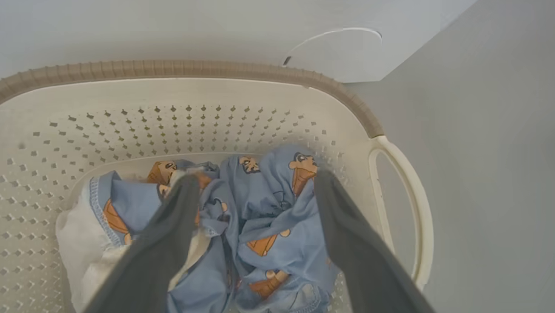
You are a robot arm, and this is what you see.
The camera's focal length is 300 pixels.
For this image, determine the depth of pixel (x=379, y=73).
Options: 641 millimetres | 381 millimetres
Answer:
381 millimetres
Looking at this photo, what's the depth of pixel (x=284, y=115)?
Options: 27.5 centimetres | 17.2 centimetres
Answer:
27.5 centimetres
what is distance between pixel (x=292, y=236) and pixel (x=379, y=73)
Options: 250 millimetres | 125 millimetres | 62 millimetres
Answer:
250 millimetres
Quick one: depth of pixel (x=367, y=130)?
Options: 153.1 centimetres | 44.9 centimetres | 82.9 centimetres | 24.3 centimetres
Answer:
24.3 centimetres
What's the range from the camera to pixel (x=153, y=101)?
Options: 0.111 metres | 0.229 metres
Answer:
0.229 metres
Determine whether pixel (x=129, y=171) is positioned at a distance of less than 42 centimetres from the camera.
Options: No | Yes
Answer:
Yes
